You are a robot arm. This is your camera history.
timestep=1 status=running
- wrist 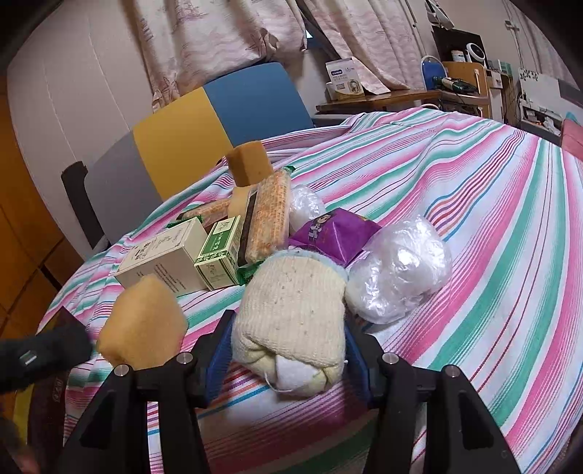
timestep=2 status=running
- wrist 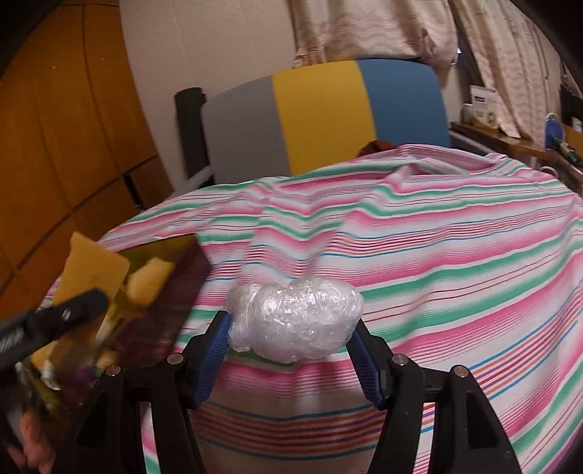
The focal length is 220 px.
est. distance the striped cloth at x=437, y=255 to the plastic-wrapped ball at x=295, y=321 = 0.19m
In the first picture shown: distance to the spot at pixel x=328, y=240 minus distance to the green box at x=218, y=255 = -0.03m
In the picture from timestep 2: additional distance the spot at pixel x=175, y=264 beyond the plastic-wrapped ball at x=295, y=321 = 0.11m
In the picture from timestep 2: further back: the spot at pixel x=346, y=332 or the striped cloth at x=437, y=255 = the striped cloth at x=437, y=255
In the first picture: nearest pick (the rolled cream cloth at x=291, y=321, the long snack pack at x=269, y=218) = the rolled cream cloth
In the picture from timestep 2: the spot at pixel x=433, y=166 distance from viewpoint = 0.36m
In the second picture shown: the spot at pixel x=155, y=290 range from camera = 0.24m
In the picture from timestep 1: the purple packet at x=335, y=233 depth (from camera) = 0.15m
